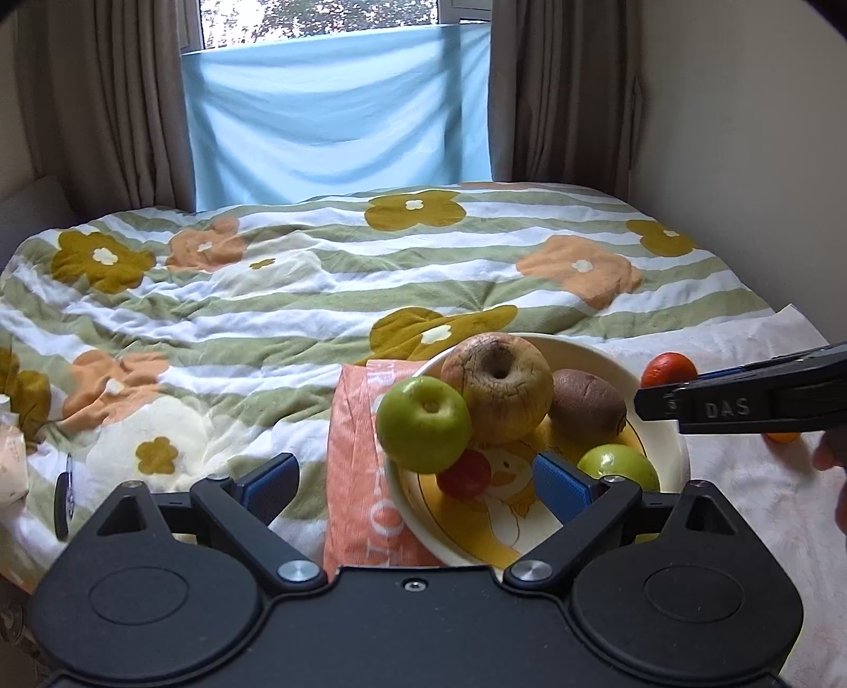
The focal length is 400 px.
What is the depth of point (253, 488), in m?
0.111
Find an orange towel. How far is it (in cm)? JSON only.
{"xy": [366, 531], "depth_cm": 21.5}
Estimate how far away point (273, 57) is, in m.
0.987
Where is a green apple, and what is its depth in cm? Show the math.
Pixel: (422, 416)
Opposite edges: (383, 398), (463, 451)
Size in pixels = sqrt((463 - 383)^2 + (451 - 398)^2) = 96 px
Actual size ≈ 5.1 cm
Distance from the camera = focal length * actual size / size in pixels = 400 * 5.1 / 96 = 21.2 cm
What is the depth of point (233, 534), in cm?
7.1
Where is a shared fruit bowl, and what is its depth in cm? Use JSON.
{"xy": [495, 528], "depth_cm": 21.9}
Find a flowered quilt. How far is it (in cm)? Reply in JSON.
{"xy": [169, 347], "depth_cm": 67.9}
